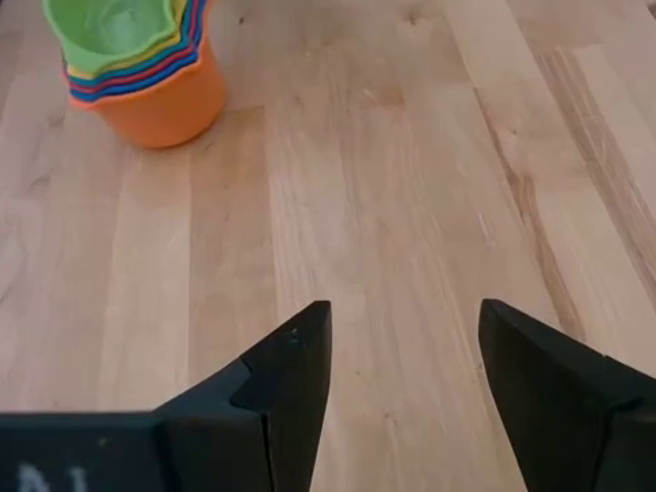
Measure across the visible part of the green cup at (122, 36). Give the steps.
Real size ≈ 5.7 cm
Edges: (58, 36), (171, 36)
Size in pixels = 171 - 58 = 113 px
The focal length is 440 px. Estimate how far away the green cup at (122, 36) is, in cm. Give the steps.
Distance = focal length · real size / size in pixels = 440 · 5.7 / 113 = 22.2 cm
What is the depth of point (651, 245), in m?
0.232
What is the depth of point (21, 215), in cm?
27.1
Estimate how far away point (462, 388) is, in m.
0.206
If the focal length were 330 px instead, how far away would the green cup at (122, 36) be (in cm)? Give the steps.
Distance = focal length · real size / size in pixels = 330 · 5.7 / 113 = 16.6 cm
